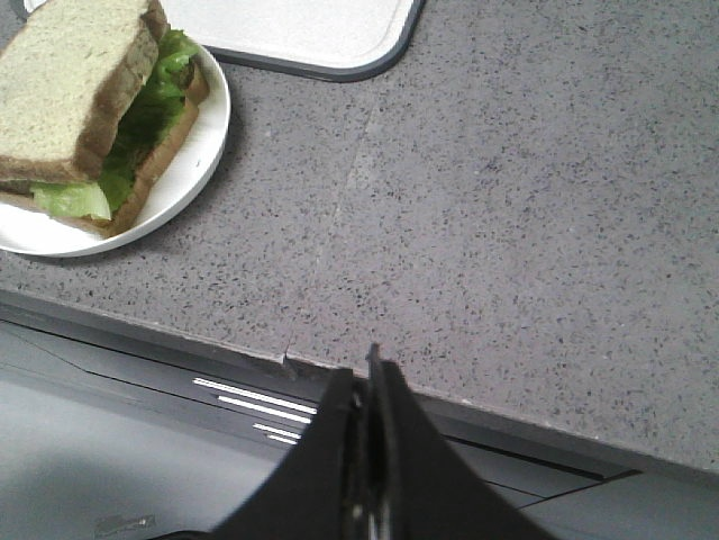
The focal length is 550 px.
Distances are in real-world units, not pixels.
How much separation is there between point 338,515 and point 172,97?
0.325m

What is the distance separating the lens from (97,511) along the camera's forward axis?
3.362 ft

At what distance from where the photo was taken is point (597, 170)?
0.331m

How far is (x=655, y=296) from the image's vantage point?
0.292 metres

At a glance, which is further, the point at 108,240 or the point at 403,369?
the point at 108,240

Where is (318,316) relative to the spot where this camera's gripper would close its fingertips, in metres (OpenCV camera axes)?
(-0.024, 0.001, 0.186)

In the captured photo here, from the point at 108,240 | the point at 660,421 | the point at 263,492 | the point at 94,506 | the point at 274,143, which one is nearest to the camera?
the point at 263,492

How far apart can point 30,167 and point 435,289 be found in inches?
8.62

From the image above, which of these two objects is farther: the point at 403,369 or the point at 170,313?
the point at 170,313

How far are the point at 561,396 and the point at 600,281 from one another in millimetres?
68

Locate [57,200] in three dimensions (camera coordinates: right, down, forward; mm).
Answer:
(-157, -29, 293)

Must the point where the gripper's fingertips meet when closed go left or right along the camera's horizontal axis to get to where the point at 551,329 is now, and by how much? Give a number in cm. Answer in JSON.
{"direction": "right", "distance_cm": 9.8}

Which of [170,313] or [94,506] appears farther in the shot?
[94,506]

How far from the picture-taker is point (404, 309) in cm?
30.0

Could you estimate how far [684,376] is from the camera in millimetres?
273

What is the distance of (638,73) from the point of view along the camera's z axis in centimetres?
36.2

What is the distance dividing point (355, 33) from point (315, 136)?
0.290 ft

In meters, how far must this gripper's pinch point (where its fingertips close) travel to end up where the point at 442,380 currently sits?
0.172

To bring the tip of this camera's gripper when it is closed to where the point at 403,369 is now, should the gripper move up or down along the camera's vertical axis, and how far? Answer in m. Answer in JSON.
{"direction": "down", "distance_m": 0.026}

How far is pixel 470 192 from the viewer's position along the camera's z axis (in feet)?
1.085

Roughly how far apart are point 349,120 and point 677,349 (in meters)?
0.229

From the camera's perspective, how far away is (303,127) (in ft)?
1.195

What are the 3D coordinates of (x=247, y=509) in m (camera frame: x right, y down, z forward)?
(-0.013, 0.030, 0.067)

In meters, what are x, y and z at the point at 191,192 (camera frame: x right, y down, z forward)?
(-0.097, -0.038, 0.326)

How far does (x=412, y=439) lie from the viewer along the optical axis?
0.083m

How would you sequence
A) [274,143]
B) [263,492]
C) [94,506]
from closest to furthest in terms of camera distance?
[263,492] → [274,143] → [94,506]

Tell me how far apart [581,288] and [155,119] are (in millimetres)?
266
